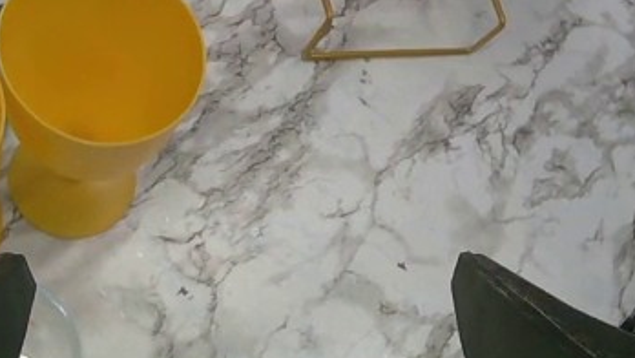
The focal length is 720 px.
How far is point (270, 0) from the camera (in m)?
0.525
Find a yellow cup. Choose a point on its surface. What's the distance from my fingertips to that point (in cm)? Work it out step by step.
Where the fingertips would meet: at (241, 271), depth ≈ 14.9 cm
Yellow cup: at (99, 44), depth ≈ 34.1 cm
Ahead = object depth - fingertip depth = 34.1 - 14.9 = 19.2 cm
Right of the fingertips ≈ -7.7 cm
Down from the fingertips ≈ -8.4 cm
Straight-line distance = √(ahead² + right² + down²) = √(19.2² + (-7.7)² + (-8.4)²) = 22.3 cm
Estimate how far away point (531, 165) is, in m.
0.558
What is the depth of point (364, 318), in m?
0.469
